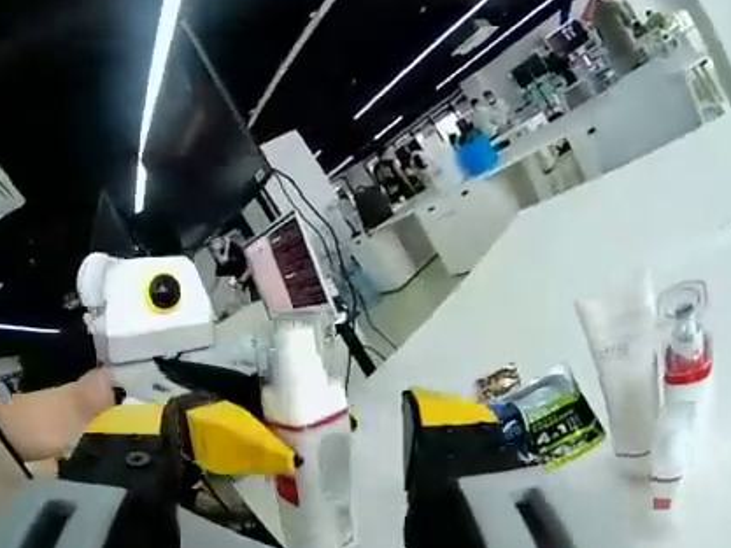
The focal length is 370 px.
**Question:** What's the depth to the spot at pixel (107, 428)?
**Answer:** Roughly 7.4 centimetres

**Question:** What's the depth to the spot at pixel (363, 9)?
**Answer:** Roughly 292.4 centimetres

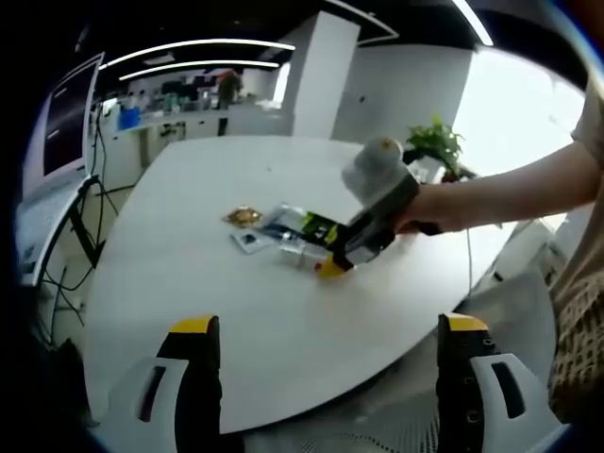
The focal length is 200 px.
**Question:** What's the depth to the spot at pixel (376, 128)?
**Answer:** Roughly 276.3 centimetres

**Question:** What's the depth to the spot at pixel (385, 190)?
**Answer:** Roughly 18.9 centimetres

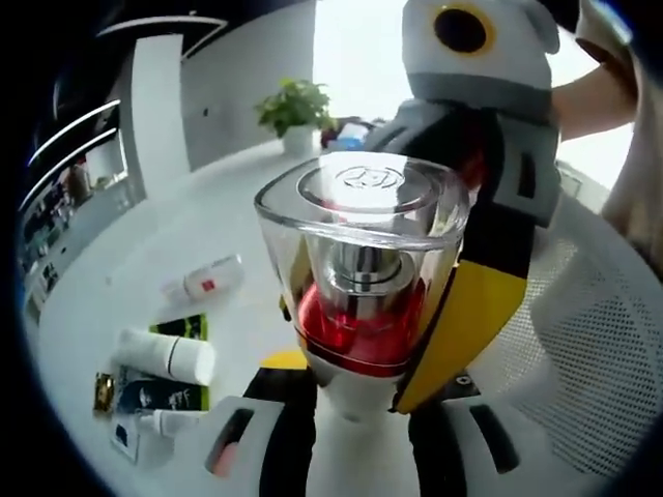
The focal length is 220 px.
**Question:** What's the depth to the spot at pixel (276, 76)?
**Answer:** Roughly 170.8 centimetres

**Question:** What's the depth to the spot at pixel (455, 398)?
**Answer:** Roughly 6.3 centimetres

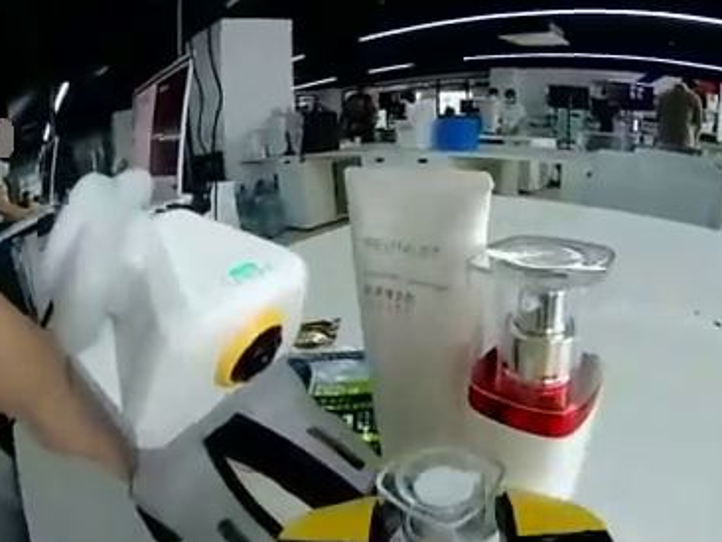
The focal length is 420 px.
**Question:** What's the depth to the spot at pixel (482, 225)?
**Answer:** Roughly 12.3 centimetres

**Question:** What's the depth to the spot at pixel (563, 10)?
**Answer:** Roughly 368.0 centimetres

